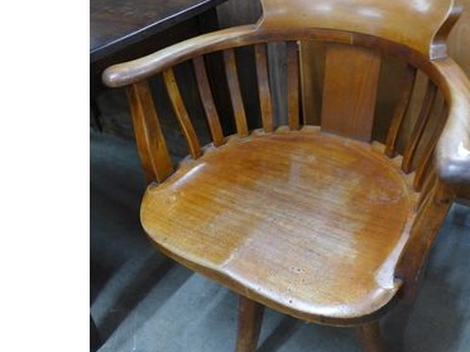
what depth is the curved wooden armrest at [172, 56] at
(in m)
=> 1.124 meters
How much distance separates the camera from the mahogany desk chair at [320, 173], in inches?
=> 47.0 inches
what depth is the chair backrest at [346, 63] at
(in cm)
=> 122.9 centimeters
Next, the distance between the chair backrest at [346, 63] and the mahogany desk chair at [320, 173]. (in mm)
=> 211 millimeters
